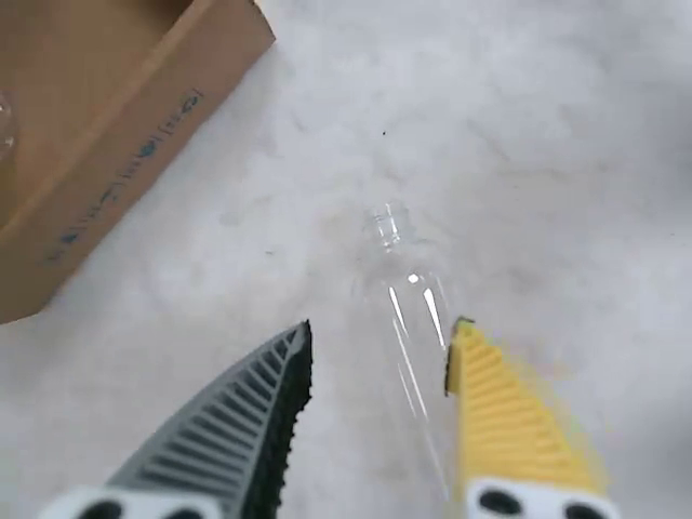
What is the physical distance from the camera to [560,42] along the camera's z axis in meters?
0.191

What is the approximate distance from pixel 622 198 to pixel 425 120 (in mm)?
83

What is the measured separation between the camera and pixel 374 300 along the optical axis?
0.210 metres

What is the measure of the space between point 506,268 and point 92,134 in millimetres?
160

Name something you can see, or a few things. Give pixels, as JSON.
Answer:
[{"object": "clear bottle", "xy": [404, 302]}]

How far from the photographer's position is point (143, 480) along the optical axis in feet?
0.258

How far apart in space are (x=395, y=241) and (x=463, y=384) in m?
0.108

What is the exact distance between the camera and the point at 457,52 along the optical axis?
0.198 metres

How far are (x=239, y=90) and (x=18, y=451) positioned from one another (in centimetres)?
20.7

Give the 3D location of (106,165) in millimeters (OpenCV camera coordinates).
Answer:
(-88, -34, 178)

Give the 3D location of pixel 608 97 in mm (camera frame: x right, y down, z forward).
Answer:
(101, -63, 189)

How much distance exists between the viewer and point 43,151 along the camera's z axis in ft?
0.759

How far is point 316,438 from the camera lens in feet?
0.714

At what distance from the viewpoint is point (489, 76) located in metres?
0.196

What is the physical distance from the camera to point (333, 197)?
21.1 centimetres
